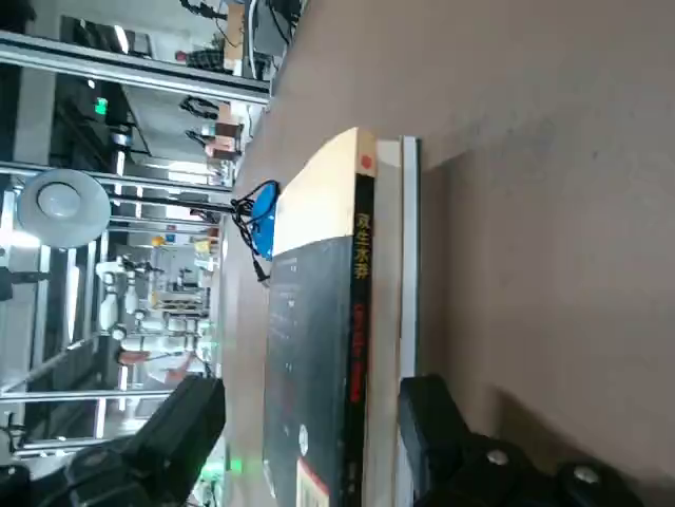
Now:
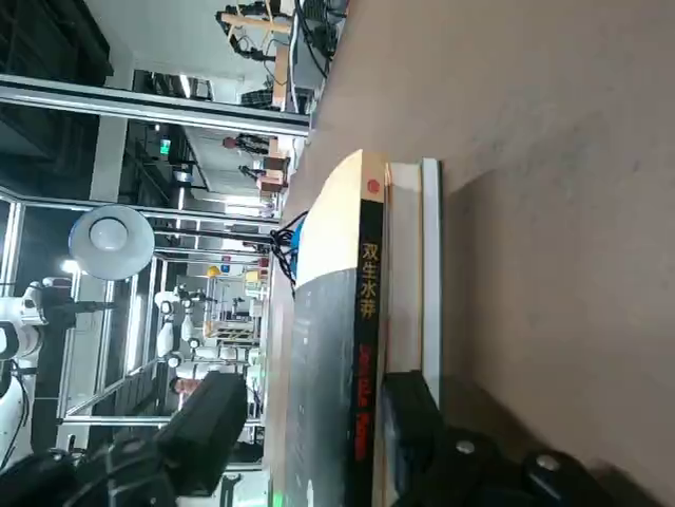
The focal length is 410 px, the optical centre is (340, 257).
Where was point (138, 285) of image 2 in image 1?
[77, 255]
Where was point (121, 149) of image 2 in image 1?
[50, 106]
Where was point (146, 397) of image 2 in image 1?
[86, 371]
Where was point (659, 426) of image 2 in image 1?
[603, 357]
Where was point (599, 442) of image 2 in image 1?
[557, 374]
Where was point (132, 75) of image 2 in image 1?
[59, 22]
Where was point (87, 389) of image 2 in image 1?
[20, 364]
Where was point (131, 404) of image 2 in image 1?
[70, 378]
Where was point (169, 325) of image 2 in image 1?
[112, 297]
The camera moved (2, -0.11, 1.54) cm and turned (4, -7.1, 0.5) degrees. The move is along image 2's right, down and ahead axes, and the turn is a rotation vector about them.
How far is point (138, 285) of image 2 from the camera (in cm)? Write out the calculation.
Match in image 1: (77, 255)
Lens distortion: small
Without the rotation = (77, 255) rotated by (-4, 7.1, -0.5) degrees = (143, 285)
Shift in x = 143 - 138 = 5 px, too small to triangulate
Estimated depth ≈ 413.7 cm
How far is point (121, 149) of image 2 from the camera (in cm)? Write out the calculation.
Match in image 1: (50, 106)
Lens distortion: small
Without the rotation = (50, 106) rotated by (-4, 7.1, -0.5) degrees = (124, 150)
Shift in x = 124 - 121 = 3 px, too small to triangulate
Estimated depth ≈ 503.6 cm
